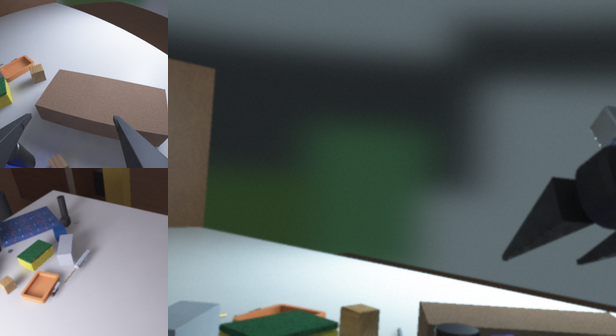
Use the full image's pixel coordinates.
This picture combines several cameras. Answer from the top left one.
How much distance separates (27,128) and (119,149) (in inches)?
6.51

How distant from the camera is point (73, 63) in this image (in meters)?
0.367

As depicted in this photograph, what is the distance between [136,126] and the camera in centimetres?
17.9

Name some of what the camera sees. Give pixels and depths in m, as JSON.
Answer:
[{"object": "tray", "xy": [16, 67], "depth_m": 0.365}, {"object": "box", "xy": [103, 101], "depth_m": 0.215}, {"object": "block", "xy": [58, 164], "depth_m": 0.163}, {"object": "cylinder", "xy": [21, 158], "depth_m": 0.143}]

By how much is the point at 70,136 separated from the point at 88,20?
0.594 metres

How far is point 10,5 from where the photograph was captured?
0.956 metres

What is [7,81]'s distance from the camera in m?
0.321

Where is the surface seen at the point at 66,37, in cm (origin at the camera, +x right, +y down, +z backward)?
(-6.5, -17.2, -49.2)

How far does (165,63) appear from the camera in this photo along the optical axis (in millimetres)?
364

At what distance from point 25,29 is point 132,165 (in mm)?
700

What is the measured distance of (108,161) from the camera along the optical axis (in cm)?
18.4

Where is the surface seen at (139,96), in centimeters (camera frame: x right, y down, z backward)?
(9.5, 2.2, -21.8)

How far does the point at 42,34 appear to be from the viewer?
1.759 ft

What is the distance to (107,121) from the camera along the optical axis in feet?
0.619

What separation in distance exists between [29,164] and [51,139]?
0.199 ft
